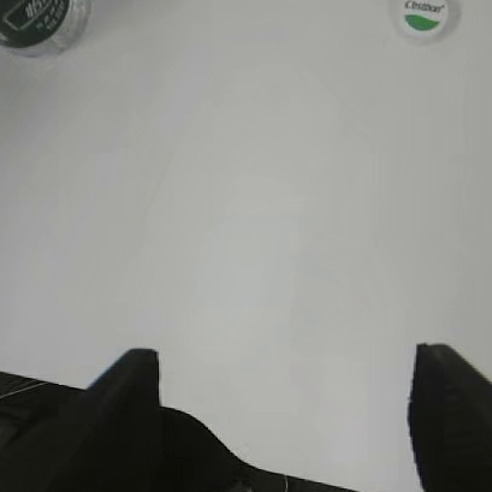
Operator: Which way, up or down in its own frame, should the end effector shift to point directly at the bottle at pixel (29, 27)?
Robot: up
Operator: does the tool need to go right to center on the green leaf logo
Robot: yes
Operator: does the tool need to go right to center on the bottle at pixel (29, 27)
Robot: no
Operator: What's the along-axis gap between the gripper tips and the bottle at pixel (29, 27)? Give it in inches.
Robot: 12.2
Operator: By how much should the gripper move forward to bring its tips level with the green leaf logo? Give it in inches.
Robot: 12.3
